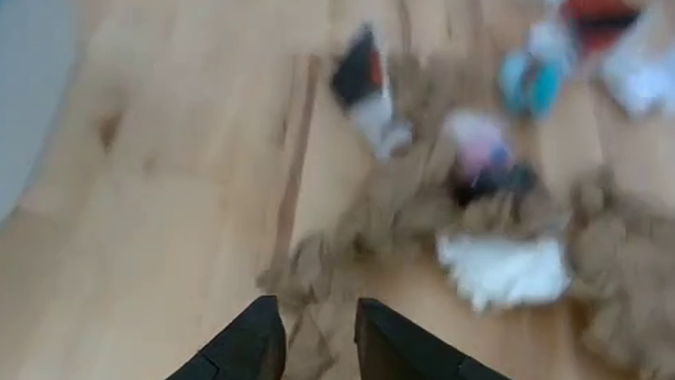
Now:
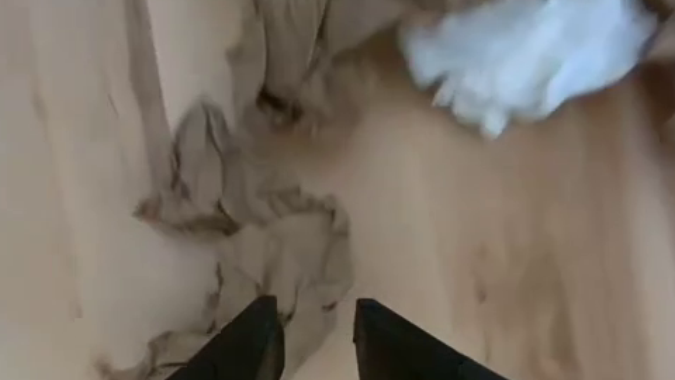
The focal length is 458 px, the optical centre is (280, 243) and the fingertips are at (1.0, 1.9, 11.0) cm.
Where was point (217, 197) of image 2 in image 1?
[312, 282]
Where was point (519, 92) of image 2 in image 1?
[495, 289]
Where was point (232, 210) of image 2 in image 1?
[318, 293]
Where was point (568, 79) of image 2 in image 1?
[522, 289]
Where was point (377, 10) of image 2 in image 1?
[425, 216]
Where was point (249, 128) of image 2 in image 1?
[340, 257]
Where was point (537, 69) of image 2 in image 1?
[506, 279]
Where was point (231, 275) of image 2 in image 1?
[306, 326]
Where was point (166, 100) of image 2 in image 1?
[295, 229]
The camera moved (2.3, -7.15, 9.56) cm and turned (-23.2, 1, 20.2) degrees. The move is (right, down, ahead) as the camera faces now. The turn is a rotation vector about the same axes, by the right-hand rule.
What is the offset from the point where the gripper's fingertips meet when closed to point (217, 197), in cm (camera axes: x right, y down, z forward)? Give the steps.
Same point in image 1: (312, 282)
Lens distortion: small
With the camera's turn undone = (312, 282) rotated by (23.2, -1, -20.2) degrees = (284, 82)
Disparity in y = 82 - 197 = -115 px
Pixels from centre = 82 - 243 = -161 px
Depth = (focal length * move down - pixels from centre * move ahead) / disparity = (458 * (-7.15) - (-161) * 9.56) / (-115) = (-3274.7 - (-1539.16)) / (-115) = -1735.54 / (-115) = 15.1 cm
Right of the camera = (x - centre x) * depth / focal length = (217 - 280) * 15.1 / 458 = -2.1 cm
Down from the camera = (y - centre y) * depth / focal length = (197 - 243) * 15.1 / 458 = -1.5 cm
Offset = (right, down, depth) - fingertips = (-2.1, -1.5, 15.1) - (1.0, 1.9, 11.0) = (-3.1, -3.4, 4.1) cm
Between the fingers? no
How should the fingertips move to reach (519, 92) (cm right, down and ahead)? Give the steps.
Same point in image 1: (495, 289)
Lens distortion: small
With the camera's turn undone = (495, 289) rotated by (23.2, -1, -20.2) degrees = (470, 20)
Disparity in y = 20 - 92 = -72 px
Pixels from centre = 20 - 243 = -223 px
Depth = (focal length * move down - pixels from centre * move ahead) / disparity = (458 * (-7.15) - (-223) * 9.56) / (-72) = (-3274.7 - (-2131.88)) / (-72) = -1142.82 / (-72) = 15.9 cm
Right of the camera = (x - centre x) * depth / focal length = (519 - 280) * 15.9 / 458 = 8.3 cm
Down from the camera = (y - centre y) * depth / focal length = (92 - 243) * 15.9 / 458 = -5.2 cm
Offset = (right, down, depth) - fingertips = (8.3, -5.2, 15.9) - (1.0, 1.9, 11.0) = (7.3, -7.1, 4.9) cm
Between the fingers? no
